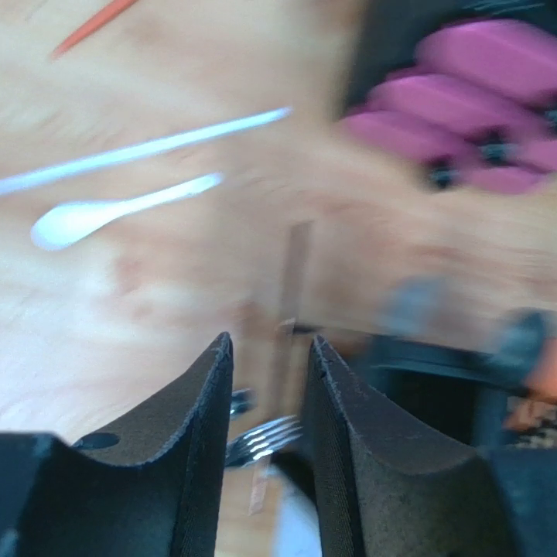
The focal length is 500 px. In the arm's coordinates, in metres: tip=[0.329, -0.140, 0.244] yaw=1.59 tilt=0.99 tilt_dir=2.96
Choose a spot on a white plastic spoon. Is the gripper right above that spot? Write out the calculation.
White plastic spoon: at (75, 217)
Spot straight below the gripper: (178, 333)
Gap right in the picture ≈ -0.074 m
Gap up in the picture ≈ 0.081 m
Picture right, in the arm's axes = (cos(yaw), sin(yaw)) = (cos(1.59), sin(1.59)) = (-0.019, 1.000)
Picture up, in the arm's axes = (-sin(yaw), cos(yaw)) = (-1.000, -0.019)
Move = gap right × picture right + gap up × picture up = -0.074 × (-0.019, 1.000) + 0.081 × (-1.000, -0.019) = (-0.080, -0.076) m
Target = tip + move = (0.329, -0.140) + (-0.080, -0.076) = (0.249, -0.216) m
Length of the move = √((-0.080)² + (-0.076)²) = 0.110 m
Lined up (within 0.02 m)? 0.110 ≥ 0.02, so no
